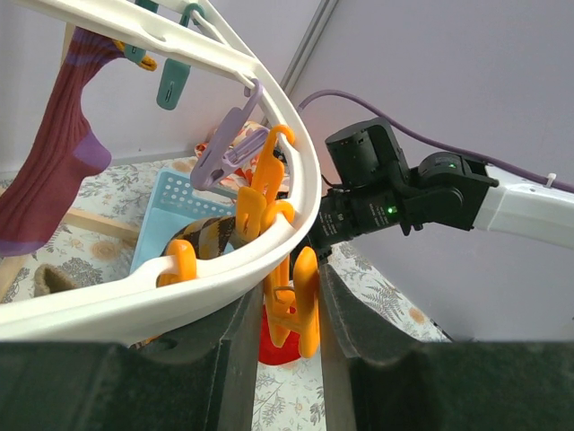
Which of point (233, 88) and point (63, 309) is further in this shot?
point (233, 88)

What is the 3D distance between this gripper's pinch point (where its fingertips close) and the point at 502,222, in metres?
0.303

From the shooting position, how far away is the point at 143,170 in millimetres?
762

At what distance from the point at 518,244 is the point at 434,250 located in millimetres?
170

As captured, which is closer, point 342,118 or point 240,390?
point 240,390

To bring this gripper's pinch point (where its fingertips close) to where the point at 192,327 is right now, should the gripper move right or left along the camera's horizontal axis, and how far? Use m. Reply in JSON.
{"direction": "left", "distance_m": 0.022}

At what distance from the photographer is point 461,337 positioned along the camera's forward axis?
0.859 m

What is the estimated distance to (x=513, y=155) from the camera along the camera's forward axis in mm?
722

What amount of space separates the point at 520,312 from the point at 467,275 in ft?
0.406

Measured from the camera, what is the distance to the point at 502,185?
0.357 meters

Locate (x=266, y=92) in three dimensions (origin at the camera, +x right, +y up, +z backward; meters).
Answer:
(-0.011, 0.069, -0.217)

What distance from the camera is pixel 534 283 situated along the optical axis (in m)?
0.750

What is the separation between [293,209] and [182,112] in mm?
717

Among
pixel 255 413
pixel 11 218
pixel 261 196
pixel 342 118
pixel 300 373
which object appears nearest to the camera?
pixel 261 196

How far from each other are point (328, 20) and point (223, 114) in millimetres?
325

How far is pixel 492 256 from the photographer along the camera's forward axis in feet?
2.576

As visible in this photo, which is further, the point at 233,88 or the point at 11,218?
the point at 233,88

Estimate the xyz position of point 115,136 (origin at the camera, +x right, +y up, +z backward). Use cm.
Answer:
(-31.7, 14.7, -71.9)

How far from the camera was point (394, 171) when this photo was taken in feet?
1.250

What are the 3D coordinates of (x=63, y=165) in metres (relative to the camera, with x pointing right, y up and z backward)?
(-0.228, 0.051, -0.396)

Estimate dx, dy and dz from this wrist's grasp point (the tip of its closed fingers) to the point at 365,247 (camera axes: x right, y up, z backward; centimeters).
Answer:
(19.0, -5.7, -78.8)

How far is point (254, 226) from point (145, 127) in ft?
2.109

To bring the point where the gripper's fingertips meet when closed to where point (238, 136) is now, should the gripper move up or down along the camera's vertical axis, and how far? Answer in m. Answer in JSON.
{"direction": "up", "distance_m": 0.070}

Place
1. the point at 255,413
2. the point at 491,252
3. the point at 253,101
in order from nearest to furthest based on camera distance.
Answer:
the point at 253,101
the point at 255,413
the point at 491,252

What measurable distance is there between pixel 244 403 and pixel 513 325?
875 mm

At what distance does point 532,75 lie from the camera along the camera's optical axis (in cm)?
67.7

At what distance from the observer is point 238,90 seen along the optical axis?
2.864 feet
